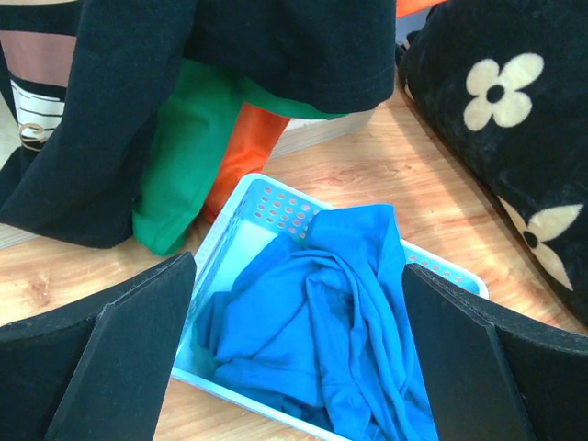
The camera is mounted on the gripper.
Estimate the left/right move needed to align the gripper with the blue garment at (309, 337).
0.3 inches to the right

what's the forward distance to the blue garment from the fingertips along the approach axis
1.6 inches

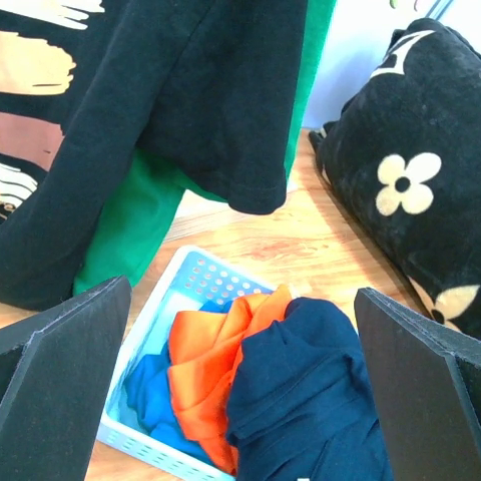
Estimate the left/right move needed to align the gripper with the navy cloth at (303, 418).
1.7 inches to the right

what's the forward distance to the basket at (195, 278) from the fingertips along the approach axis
7.4 inches

